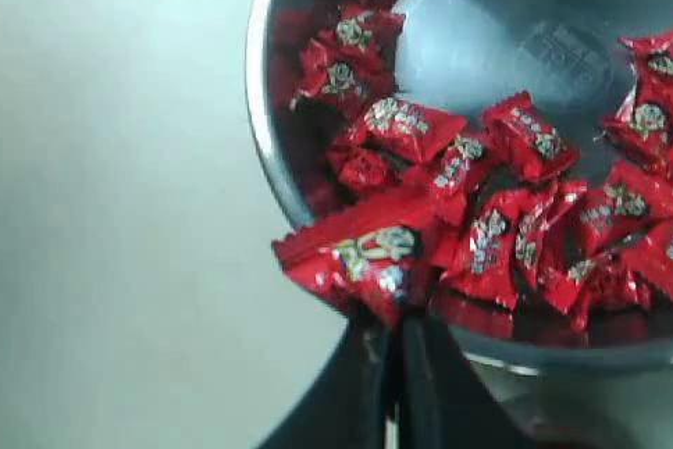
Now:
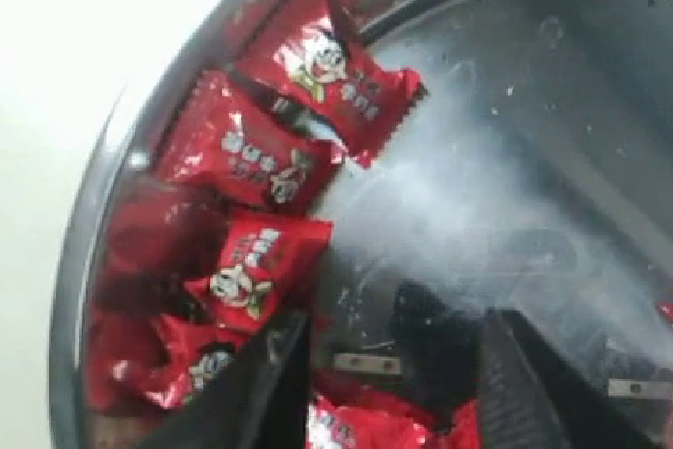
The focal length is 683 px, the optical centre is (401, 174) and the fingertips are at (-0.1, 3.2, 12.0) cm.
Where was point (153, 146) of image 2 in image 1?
out of view
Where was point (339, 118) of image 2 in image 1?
out of view
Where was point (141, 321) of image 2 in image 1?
[295, 57]
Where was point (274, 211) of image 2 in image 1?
[371, 2]
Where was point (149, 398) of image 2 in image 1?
[301, 94]
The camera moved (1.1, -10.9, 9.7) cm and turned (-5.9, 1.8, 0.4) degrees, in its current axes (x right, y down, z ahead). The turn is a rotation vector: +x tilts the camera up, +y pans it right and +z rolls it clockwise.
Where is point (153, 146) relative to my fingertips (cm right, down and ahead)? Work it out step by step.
In image 1: out of view, so can't triangulate
Depth by eye: about 15.8 cm
Right of the camera = (x - centre x) * depth / focal length = (153 - 401) * 15.8 / 683 = -5.7 cm
Down from the camera = (y - centre y) * depth / focal length = (146 - 174) * 15.8 / 683 = -0.6 cm
Offset = (right, down, depth) - fingertips = (-5.7, -0.6, 15.8) - (-0.1, 3.2, 12.0) = (-5.6, -3.8, 3.8) cm
Between the fingers? no
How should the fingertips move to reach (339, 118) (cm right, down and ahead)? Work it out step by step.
In image 1: out of view, so can't triangulate
Depth by eye: about 17.0 cm
Right of the camera = (x - centre x) * depth / focal length = (339 - 401) * 17.0 / 683 = -1.5 cm
Down from the camera = (y - centre y) * depth / focal length = (118 - 174) * 17.0 / 683 = -1.4 cm
Offset = (right, down, depth) - fingertips = (-1.5, -1.4, 17.0) - (-0.1, 3.2, 12.0) = (-1.4, -4.6, 5.0) cm
Between the fingers? no
